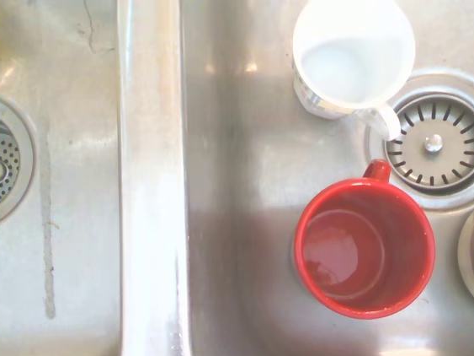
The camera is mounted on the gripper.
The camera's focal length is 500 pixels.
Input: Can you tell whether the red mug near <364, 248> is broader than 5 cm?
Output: Yes
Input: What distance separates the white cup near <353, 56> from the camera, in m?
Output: 0.416 m
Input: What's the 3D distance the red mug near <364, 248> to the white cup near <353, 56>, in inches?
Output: 6.2 in
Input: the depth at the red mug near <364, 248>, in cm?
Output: 42.2 cm
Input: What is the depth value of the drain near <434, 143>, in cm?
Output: 43.4 cm
